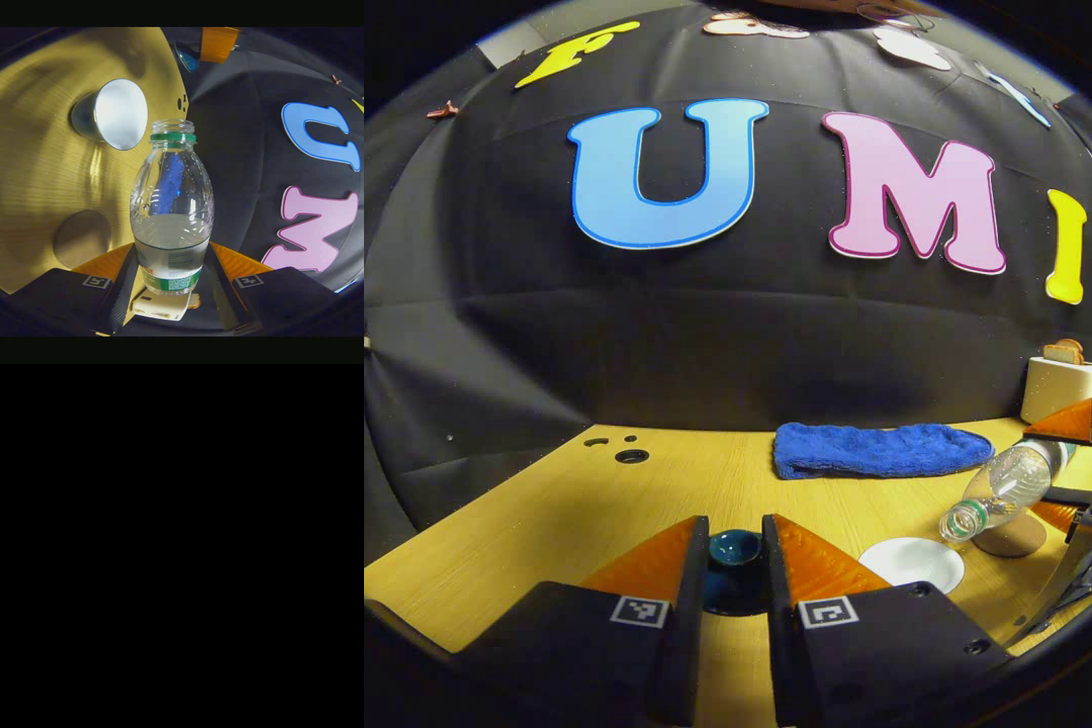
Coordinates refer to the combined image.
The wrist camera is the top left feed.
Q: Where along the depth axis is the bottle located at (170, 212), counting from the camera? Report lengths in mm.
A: It's roughly 102 mm from the lens.
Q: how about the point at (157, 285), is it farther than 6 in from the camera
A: nope
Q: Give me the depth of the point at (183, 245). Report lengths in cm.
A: I'd say 10.4 cm.
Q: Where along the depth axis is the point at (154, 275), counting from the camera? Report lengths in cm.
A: Maybe 11.2 cm.
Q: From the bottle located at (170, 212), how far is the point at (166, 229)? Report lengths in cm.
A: Close to 1.3 cm.
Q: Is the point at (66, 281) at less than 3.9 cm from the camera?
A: nope
